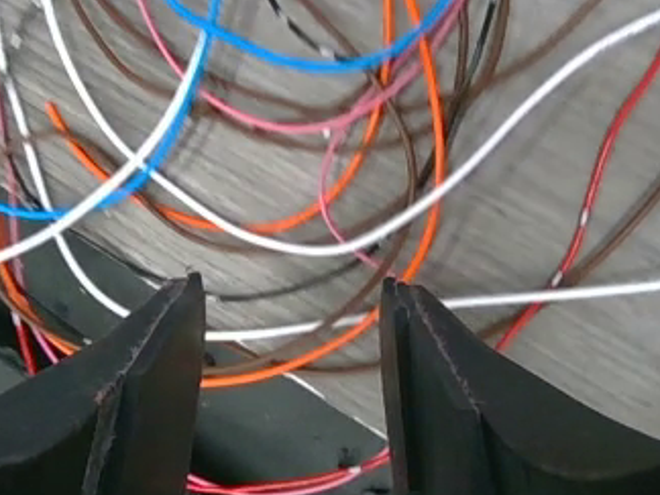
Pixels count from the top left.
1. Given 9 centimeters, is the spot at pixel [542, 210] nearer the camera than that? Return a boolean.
false
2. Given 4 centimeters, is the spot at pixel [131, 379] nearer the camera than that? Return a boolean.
false
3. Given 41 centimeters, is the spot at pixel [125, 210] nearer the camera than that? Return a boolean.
true
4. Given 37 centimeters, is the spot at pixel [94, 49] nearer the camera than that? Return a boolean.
true
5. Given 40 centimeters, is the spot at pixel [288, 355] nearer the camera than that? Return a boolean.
true
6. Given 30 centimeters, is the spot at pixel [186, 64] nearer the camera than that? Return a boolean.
true
